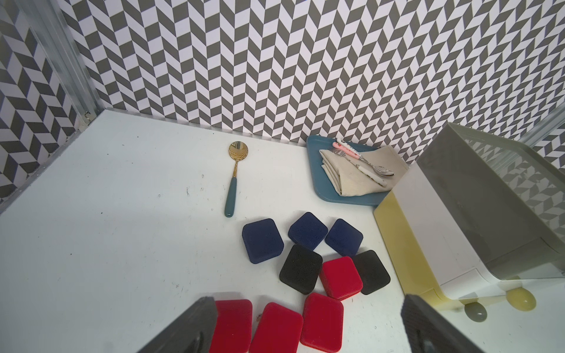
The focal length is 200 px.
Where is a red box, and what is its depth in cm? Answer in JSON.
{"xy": [342, 282], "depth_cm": 31.3}
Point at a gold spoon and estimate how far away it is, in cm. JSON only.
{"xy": [238, 150], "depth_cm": 45.8}
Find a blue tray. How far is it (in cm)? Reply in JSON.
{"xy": [316, 142], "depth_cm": 53.7}
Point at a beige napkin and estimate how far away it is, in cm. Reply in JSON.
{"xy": [352, 183], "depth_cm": 45.0}
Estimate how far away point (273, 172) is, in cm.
45.4
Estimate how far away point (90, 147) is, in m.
0.361
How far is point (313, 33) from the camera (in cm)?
36.9
